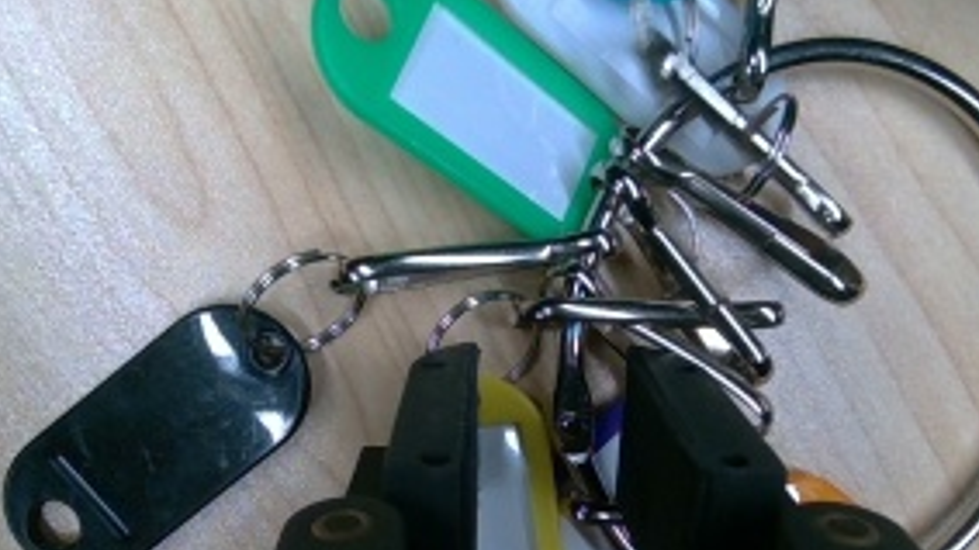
Q: In standard pixel coordinates, does the green tag at (468, 102) have a larger x-coordinate than the black tag at (160, 437)?
A: yes
Q: Keeping the green tag at (468, 102) visible while masking the black tag at (160, 437), from which side of the image should a card slide in: right or left?
A: left
